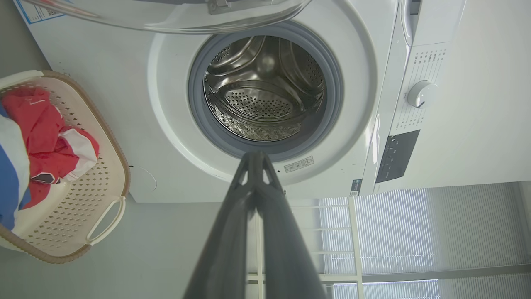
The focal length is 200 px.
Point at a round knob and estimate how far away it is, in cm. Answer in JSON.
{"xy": [421, 94], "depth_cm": 41.0}
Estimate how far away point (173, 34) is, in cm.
38.8
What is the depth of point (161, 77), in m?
0.44
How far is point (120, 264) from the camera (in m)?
0.62
